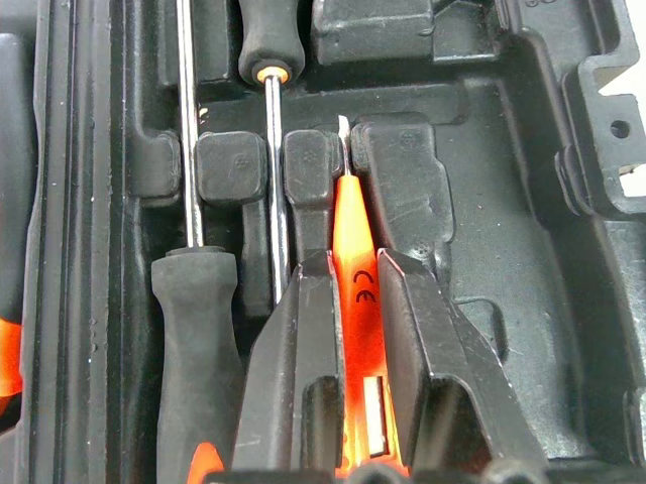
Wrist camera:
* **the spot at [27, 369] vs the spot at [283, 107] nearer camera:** the spot at [27, 369]
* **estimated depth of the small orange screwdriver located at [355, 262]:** 10 cm
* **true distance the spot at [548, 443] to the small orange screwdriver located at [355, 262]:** 7 cm
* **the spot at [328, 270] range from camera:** 9 cm
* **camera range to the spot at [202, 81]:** 12 cm
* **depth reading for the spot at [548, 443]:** 11 cm
